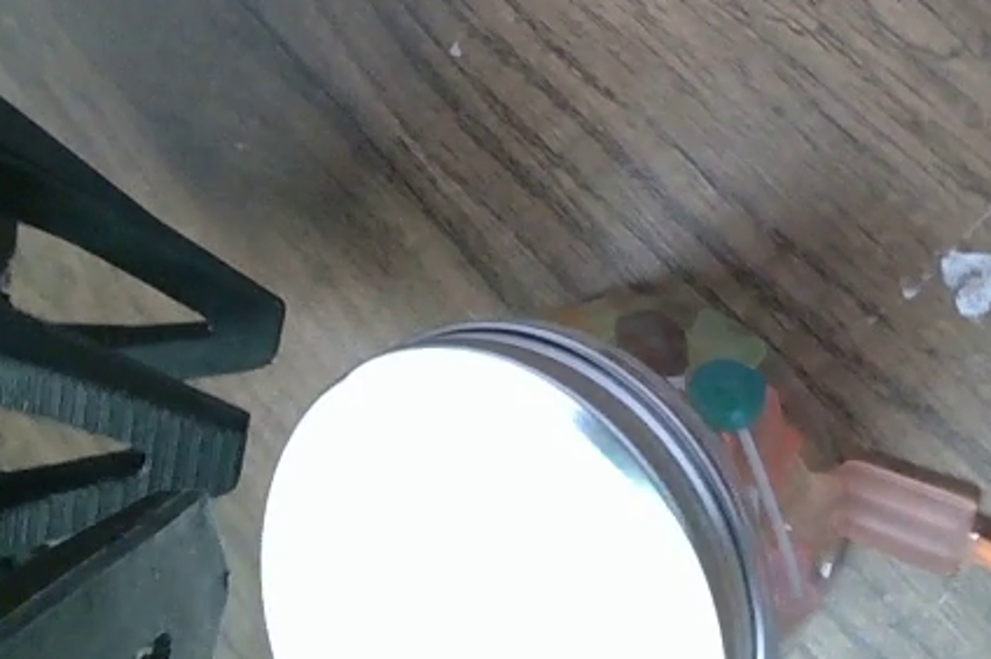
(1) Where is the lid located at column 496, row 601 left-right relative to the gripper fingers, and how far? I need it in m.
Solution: 0.020m left
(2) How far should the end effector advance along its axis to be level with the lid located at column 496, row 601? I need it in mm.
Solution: ~20mm
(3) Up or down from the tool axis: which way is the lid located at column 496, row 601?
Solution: down
